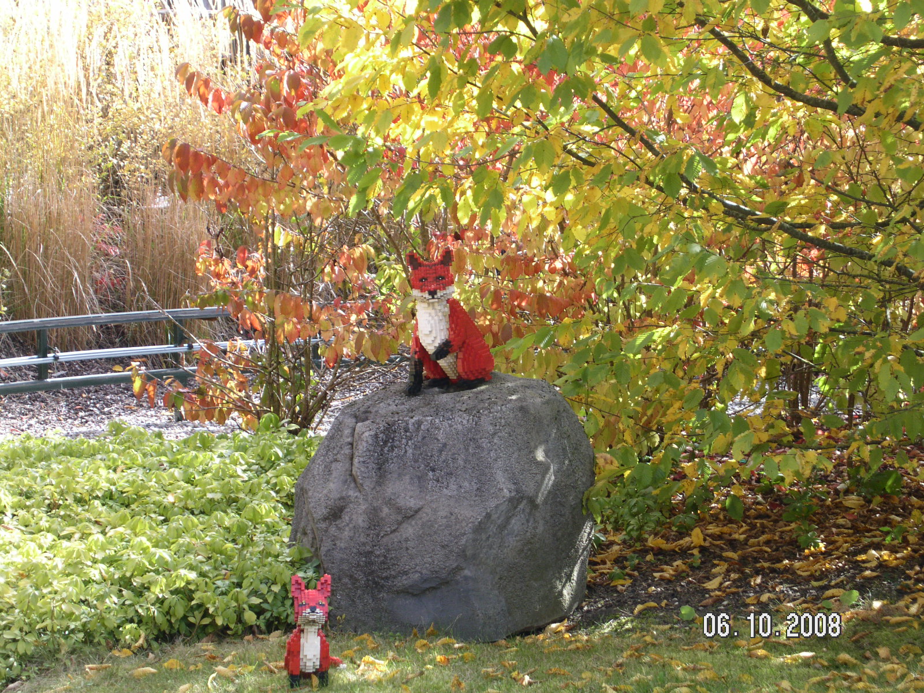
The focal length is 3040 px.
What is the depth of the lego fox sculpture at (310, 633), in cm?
728.0
